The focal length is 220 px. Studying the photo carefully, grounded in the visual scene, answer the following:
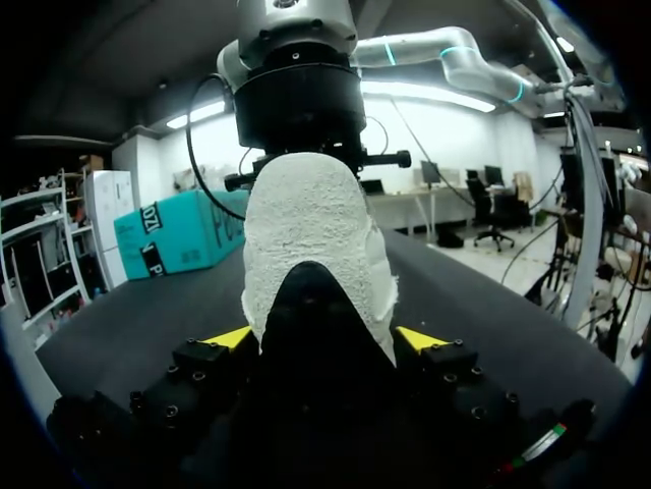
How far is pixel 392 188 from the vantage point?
3.163 m

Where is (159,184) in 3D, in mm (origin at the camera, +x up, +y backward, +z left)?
(1123, -2761, 2884)

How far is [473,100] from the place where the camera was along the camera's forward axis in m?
2.515

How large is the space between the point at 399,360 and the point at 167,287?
1.244 ft

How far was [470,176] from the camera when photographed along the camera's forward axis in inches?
98.17

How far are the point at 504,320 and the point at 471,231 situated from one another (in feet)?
12.555

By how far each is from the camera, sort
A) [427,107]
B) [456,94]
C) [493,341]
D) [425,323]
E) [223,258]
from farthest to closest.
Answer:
[427,107] → [456,94] → [223,258] → [425,323] → [493,341]

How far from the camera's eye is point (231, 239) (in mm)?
507

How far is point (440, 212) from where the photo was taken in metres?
3.473

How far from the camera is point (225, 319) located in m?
0.194

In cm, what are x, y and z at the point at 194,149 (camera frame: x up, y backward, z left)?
(167.7, -280.9, 218.9)

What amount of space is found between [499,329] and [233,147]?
358.2 centimetres

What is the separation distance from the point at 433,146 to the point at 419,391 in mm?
3951

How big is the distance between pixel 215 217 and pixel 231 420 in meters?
0.428

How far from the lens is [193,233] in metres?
0.363

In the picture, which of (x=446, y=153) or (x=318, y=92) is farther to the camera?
(x=446, y=153)

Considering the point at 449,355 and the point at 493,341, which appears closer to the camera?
the point at 449,355

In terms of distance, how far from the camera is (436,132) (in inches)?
118.17

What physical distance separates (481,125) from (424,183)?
220.6 cm

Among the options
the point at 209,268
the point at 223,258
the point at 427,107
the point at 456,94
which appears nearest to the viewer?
the point at 209,268

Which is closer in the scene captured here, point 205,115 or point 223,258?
point 223,258

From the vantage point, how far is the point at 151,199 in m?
2.568

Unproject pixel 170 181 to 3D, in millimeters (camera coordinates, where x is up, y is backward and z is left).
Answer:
(1172, -2854, 2682)
